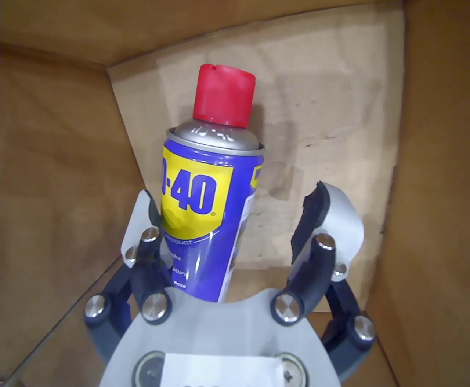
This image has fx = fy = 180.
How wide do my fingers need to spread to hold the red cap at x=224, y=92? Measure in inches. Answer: Roughly 1.1 in
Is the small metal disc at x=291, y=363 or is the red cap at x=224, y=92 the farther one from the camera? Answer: The red cap
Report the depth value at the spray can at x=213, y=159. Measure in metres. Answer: Roughly 0.083 m
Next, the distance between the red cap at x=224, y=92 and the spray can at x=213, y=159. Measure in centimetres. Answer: Roughly 3.4 cm
